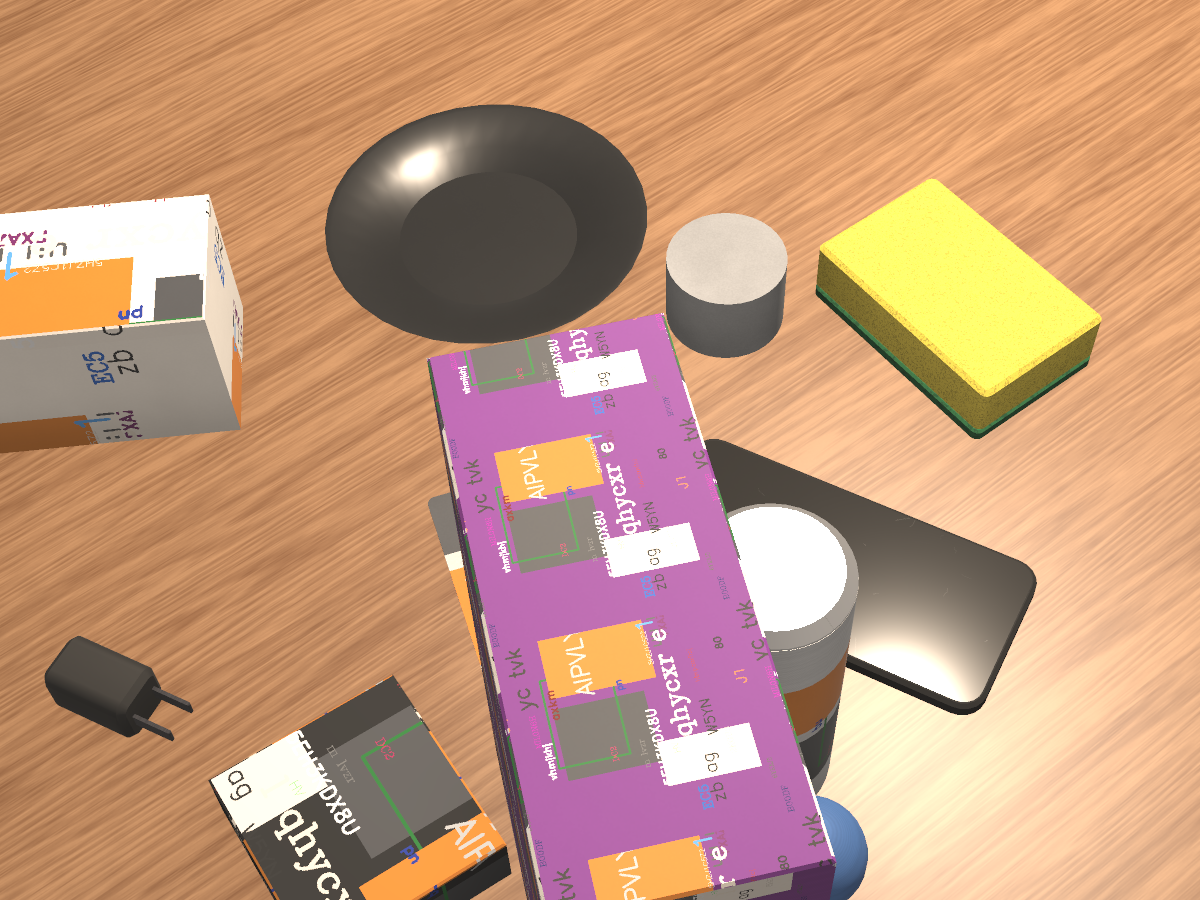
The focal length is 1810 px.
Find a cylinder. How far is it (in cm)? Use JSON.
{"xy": [725, 285], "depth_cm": 75.2}
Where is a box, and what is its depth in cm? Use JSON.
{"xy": [362, 809], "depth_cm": 63.0}
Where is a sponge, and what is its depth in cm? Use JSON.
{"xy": [956, 307], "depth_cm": 74.6}
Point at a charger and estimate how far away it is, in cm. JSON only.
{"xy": [108, 688], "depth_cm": 66.5}
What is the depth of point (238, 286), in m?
0.808
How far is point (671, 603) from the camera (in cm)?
43.2
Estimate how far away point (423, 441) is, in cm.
75.5
